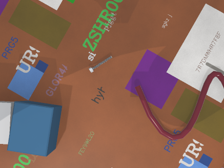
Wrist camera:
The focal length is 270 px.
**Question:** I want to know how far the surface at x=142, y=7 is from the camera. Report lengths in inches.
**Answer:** About 11.3 inches

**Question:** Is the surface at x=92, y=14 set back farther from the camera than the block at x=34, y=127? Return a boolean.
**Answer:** True

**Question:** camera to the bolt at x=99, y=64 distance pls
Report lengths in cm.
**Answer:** About 28.2 centimeters

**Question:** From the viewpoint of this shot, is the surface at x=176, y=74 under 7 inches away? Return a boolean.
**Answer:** False

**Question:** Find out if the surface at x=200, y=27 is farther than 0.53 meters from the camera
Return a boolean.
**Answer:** False

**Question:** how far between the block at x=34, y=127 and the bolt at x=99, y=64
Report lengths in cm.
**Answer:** About 9.2 centimeters

